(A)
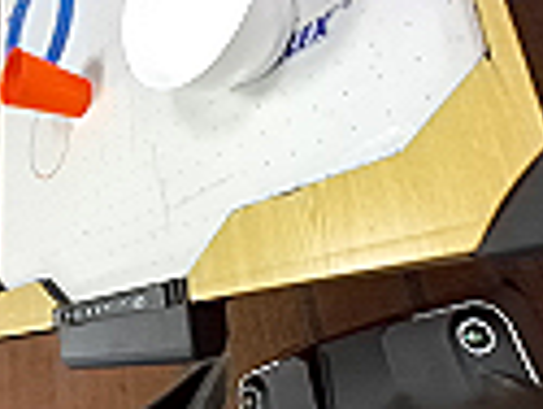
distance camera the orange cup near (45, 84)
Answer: approximately 48.2 centimetres
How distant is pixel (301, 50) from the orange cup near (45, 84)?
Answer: approximately 34.3 centimetres
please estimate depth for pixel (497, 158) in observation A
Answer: approximately 19.4 centimetres
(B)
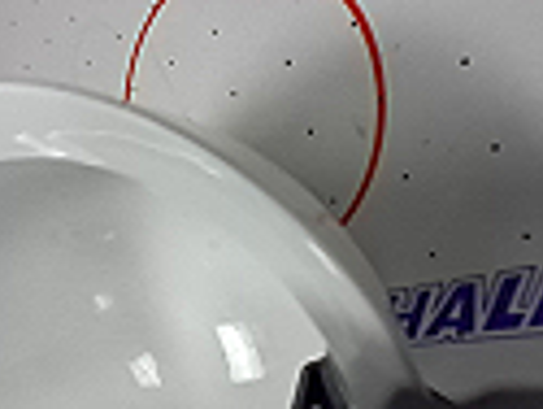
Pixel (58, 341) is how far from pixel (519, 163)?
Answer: approximately 17.8 centimetres
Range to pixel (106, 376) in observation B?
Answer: approximately 17.0 centimetres
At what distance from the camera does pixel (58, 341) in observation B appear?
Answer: approximately 16.5 centimetres
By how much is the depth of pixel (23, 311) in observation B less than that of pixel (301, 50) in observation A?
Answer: 14.4 centimetres
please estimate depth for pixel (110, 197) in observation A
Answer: approximately 46.3 centimetres
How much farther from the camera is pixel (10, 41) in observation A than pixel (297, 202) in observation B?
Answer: 66.1 centimetres
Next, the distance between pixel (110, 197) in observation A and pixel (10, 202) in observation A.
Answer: approximately 30.4 centimetres
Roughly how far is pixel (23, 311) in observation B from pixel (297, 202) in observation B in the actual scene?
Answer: approximately 13.4 centimetres
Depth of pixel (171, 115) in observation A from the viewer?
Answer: approximately 40.3 centimetres
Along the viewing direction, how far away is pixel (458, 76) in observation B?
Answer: approximately 10.5 centimetres
